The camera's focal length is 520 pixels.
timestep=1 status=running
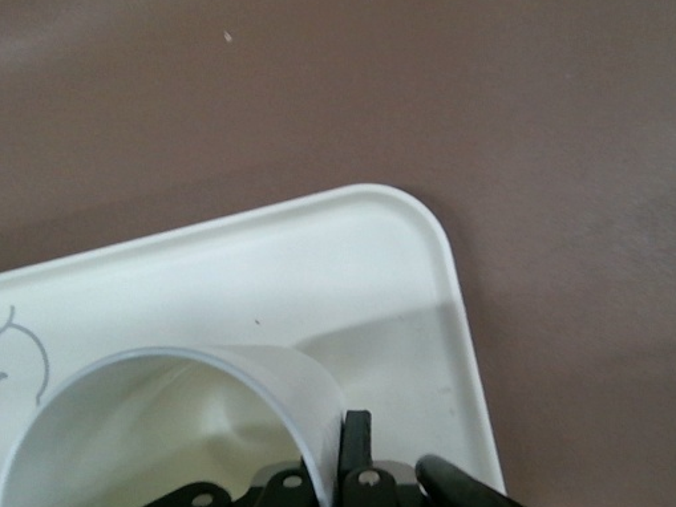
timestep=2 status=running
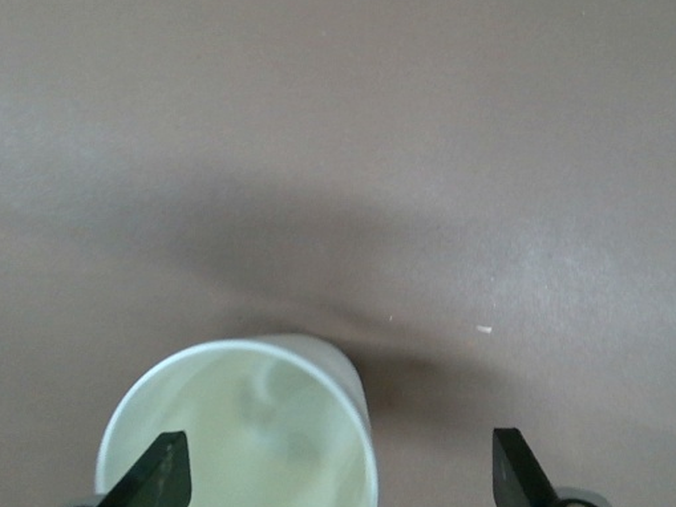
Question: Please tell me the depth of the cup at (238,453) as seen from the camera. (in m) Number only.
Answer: 0.205

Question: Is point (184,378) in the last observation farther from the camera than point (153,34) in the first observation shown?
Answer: No

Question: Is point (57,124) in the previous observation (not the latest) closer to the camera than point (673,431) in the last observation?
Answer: No

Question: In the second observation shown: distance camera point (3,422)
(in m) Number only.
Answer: 0.234

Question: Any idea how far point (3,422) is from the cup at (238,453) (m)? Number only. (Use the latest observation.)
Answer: 0.111

